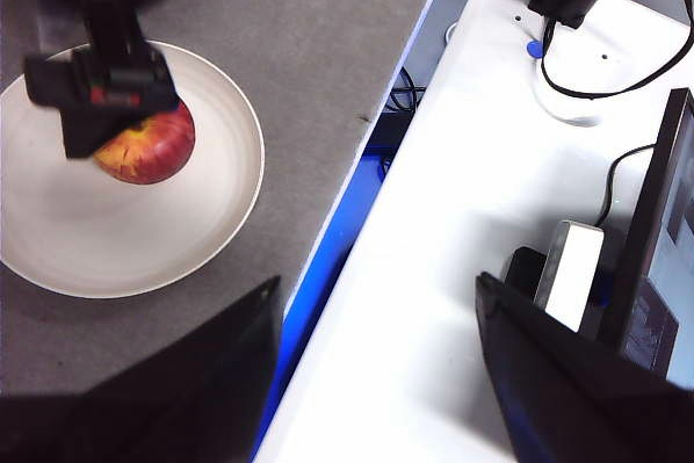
[request] If the gripper moved a little to the left in this view, would it get closer to the apple?
A. no
B. yes
[reply] B
[request] From the camera's view, which way, left or right, would the apple need to slide to meet the gripper?
A. right
B. left
[reply] A
